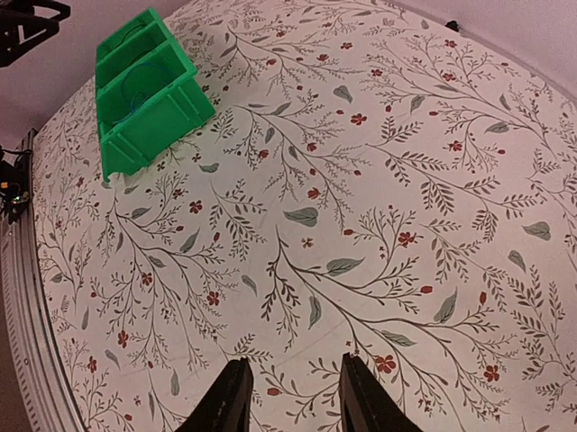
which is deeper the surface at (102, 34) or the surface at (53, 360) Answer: The surface at (102, 34).
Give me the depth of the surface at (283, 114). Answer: Approximately 346 mm.
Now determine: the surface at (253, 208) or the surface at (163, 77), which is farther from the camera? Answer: The surface at (163, 77).
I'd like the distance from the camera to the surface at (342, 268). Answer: Approximately 256 mm.
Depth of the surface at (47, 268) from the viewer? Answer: Approximately 360 mm.
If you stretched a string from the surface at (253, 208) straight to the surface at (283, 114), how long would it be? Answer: Approximately 122 mm.
